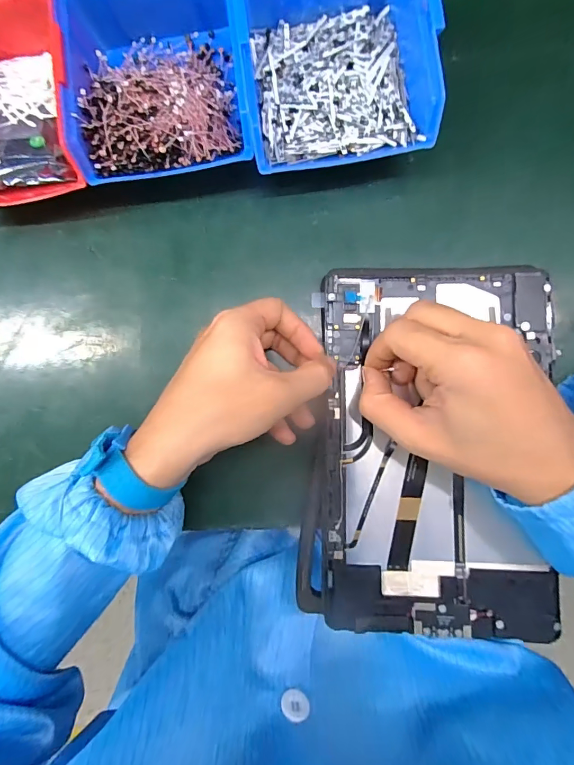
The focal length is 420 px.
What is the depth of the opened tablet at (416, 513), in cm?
29.2
